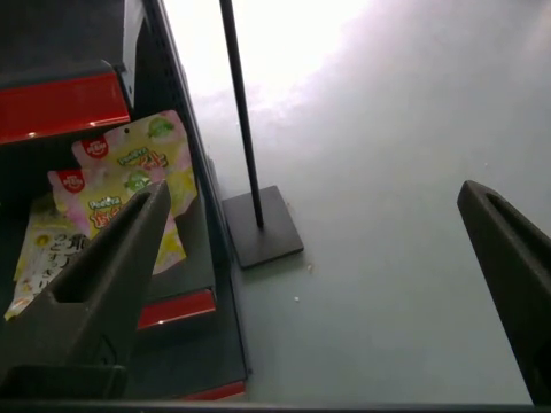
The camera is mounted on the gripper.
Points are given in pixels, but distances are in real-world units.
Q: The spot at (x=299, y=324) is how far from the spot at (x=280, y=65)? Answer in a sentence.
A: The straight-line distance between the spot at (x=280, y=65) and the spot at (x=299, y=324) is 1193 mm.
Q: is the spot at (x=280, y=65) nearer to camera compared to the spot at (x=43, y=103)
Reply YES or NO.
A: NO
Q: Taking 800 mm as the threshold, is the spot at (x=60, y=30) beyond it from the camera? Reply YES or NO.
A: NO
